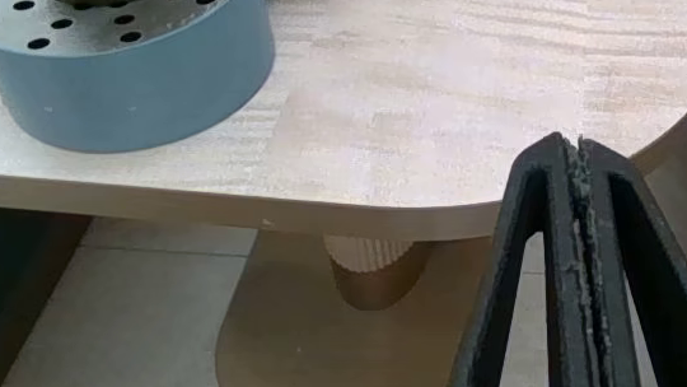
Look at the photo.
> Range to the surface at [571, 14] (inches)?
Around 16 in.
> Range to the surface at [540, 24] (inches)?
Around 15 in.
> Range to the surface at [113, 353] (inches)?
Around 46 in.
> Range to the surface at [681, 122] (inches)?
Around 13 in.
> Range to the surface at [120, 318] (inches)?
Around 48 in.
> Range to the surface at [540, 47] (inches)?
Around 15 in.
